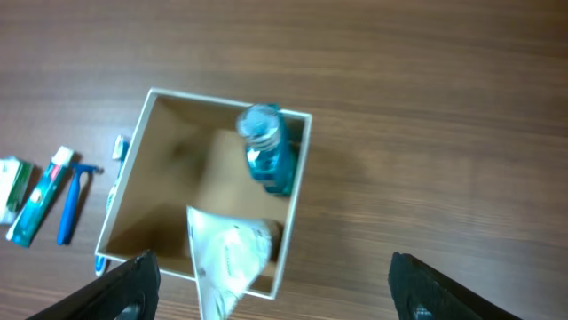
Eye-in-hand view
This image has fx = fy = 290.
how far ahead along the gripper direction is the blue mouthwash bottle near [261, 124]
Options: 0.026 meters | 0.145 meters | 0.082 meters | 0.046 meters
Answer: 0.145 meters
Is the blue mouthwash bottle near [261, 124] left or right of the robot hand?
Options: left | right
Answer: left
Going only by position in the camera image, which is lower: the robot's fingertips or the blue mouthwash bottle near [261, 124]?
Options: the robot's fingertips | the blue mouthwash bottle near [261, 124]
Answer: the robot's fingertips
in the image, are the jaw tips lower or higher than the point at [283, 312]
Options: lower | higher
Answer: higher
